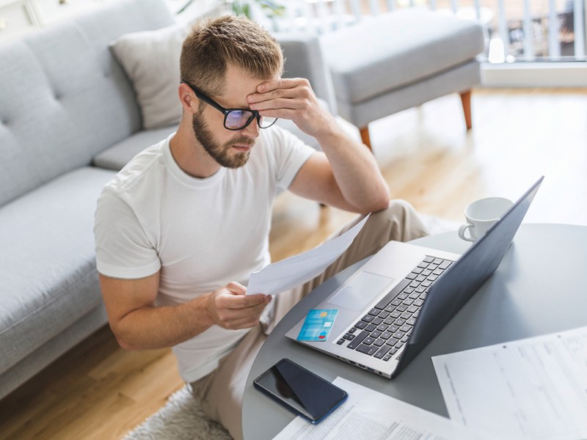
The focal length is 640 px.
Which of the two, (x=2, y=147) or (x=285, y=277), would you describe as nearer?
(x=285, y=277)

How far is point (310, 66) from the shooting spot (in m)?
2.47

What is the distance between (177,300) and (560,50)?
2.84 m

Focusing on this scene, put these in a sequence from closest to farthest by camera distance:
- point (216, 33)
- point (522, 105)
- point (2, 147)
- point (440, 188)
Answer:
point (216, 33), point (2, 147), point (440, 188), point (522, 105)

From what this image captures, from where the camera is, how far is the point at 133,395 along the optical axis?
6.03 ft

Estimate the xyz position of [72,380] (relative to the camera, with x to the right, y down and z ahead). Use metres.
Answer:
(-0.68, 0.49, 1.97)

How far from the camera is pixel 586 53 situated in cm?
347

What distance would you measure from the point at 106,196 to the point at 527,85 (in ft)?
8.80

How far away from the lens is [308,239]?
8.09 feet

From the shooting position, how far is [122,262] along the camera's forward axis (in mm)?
1251

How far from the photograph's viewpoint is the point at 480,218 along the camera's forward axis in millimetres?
1171

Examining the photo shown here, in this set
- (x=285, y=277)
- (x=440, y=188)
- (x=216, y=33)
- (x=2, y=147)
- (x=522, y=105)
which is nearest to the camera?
(x=285, y=277)

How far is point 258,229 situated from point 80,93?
130 cm

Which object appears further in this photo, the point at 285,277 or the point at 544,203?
the point at 544,203

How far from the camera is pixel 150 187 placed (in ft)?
4.26

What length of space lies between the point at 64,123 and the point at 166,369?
1.03 metres

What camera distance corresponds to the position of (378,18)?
3.18m

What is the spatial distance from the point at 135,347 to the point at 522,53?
9.68 ft

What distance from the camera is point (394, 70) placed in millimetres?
2701

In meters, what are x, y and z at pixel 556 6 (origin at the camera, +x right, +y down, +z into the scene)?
(1.37, -1.11, 3.32)

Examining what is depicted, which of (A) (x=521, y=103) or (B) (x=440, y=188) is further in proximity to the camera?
(A) (x=521, y=103)

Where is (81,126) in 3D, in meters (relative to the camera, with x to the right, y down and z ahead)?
(-0.80, -0.35, 2.42)

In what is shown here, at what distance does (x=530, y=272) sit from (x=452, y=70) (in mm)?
1957
